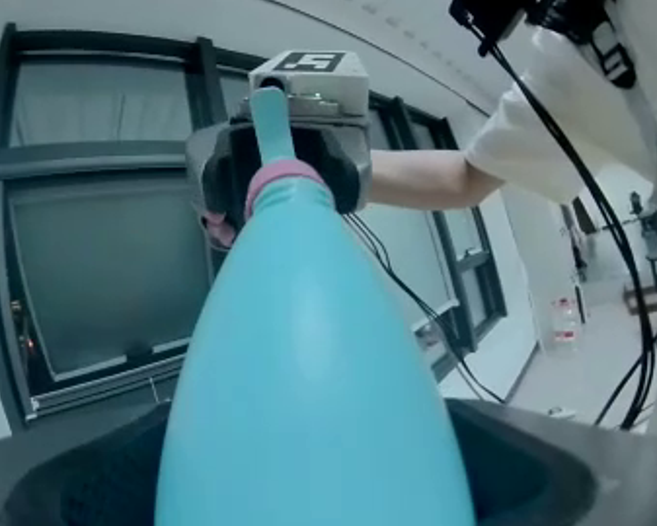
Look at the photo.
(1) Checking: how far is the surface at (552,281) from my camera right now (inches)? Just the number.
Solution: 97.2
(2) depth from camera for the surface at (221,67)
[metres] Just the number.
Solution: 1.403
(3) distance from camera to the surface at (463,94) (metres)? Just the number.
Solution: 2.744
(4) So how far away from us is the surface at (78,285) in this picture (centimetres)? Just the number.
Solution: 91.7
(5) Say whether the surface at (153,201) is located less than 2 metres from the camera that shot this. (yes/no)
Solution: Yes.
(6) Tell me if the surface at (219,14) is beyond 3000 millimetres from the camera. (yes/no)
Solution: No.
